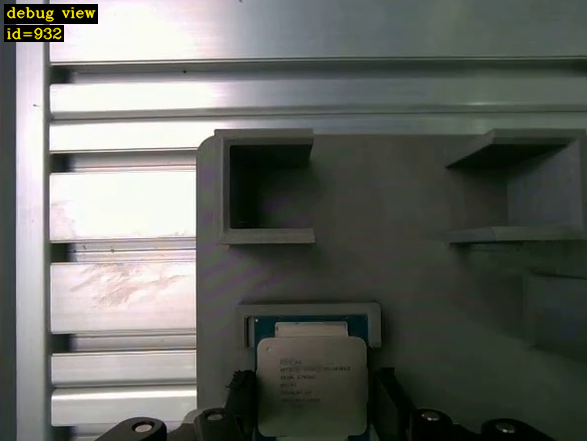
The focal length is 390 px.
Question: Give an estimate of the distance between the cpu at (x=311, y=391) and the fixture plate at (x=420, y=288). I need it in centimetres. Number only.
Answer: 6.3

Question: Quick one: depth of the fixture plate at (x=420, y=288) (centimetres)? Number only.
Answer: 16.9

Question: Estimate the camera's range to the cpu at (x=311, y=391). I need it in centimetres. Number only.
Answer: 14.8

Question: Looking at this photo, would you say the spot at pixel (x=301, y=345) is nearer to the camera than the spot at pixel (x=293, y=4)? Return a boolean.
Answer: true

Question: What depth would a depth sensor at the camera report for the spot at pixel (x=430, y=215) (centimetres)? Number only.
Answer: 17.1

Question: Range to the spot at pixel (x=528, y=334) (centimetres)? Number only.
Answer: 16.8

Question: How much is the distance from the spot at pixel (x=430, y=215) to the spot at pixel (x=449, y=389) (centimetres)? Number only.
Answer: 7.6

